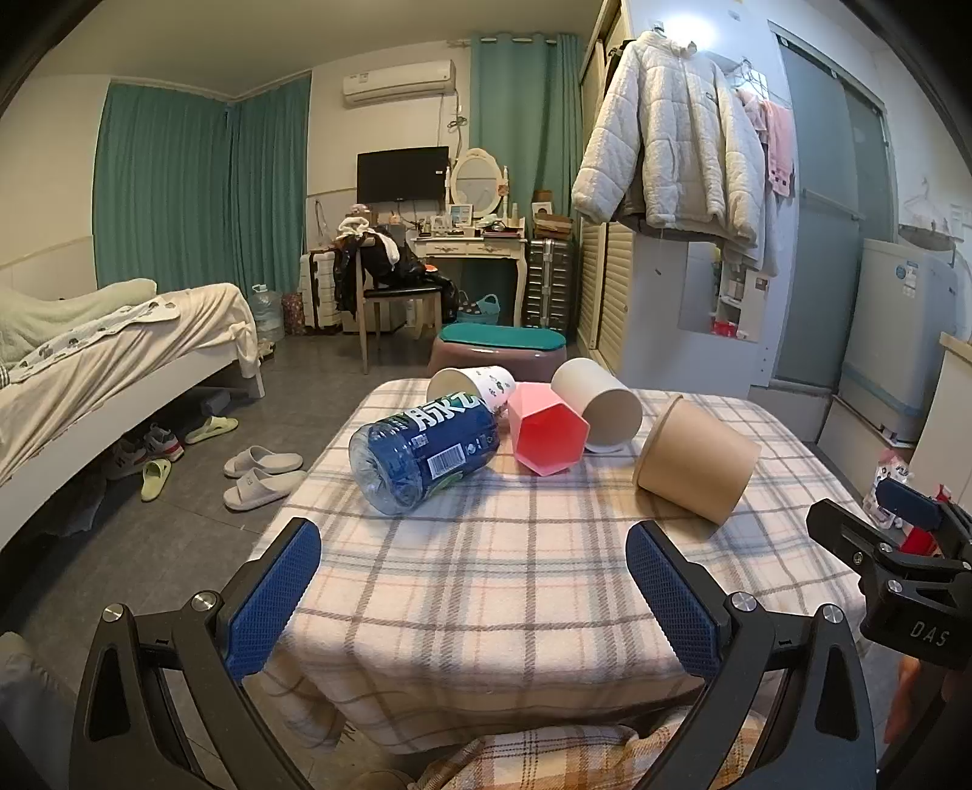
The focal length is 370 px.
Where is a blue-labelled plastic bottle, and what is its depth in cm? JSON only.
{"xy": [418, 453], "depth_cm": 25.6}
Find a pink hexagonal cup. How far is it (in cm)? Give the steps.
Location: (547, 432)
Edge pixels: (514, 456), (565, 403)
Span in pixels = sqrt((565 - 514)**2 + (456 - 403)**2) = 74 px
Physical span ~ 6.2 cm
Depth = focal length * physical span / span in pixels = 370 * 6.2 / 74 = 31.0 cm
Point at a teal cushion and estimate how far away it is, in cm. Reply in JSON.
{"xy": [502, 335], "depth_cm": 90.4}
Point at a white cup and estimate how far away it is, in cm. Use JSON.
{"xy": [599, 401], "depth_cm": 33.2}
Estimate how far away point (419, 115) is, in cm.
216.5
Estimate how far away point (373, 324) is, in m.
2.372
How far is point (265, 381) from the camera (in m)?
1.863
